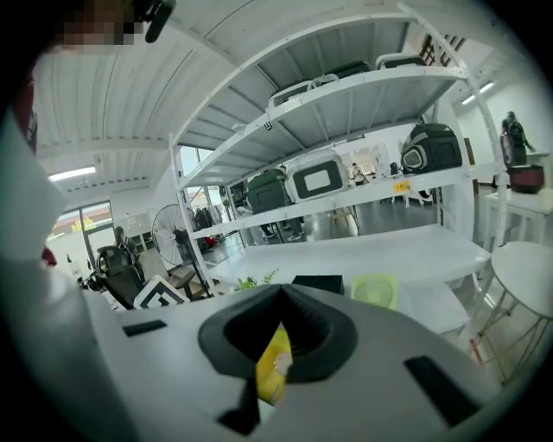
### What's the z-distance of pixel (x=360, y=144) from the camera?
4.488m.

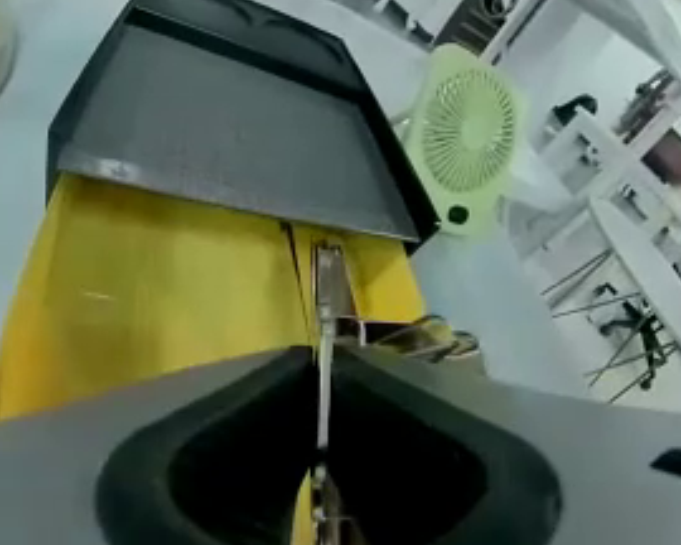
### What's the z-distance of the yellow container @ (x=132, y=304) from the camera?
0.177m.

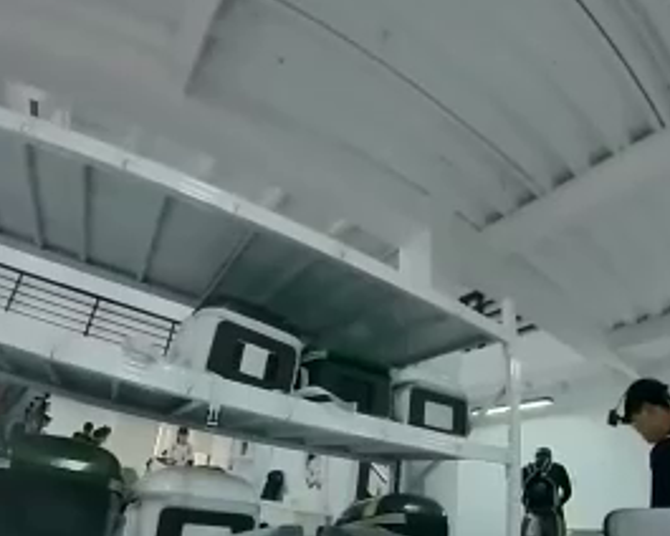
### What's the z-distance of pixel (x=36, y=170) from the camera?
0.796m.

